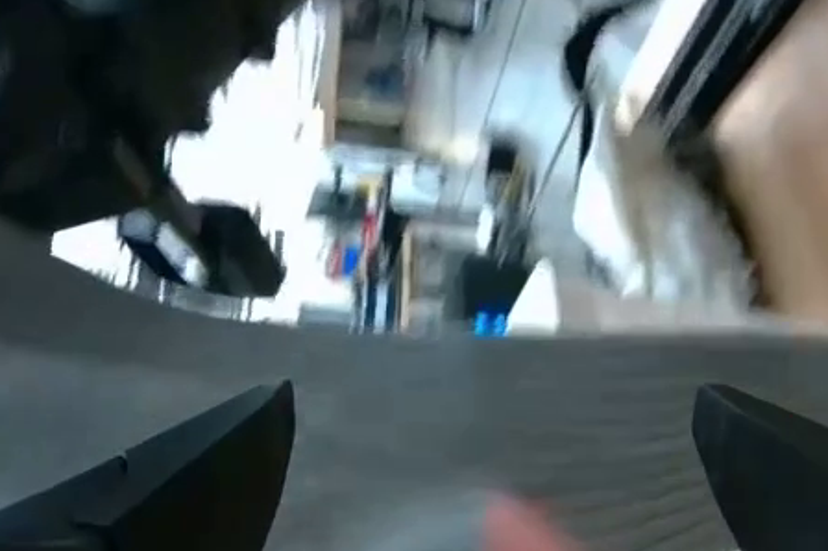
Say whether the grey cloth at <32, 367> is less than 6.4 cm from the pincer tips. Yes or no? -> no
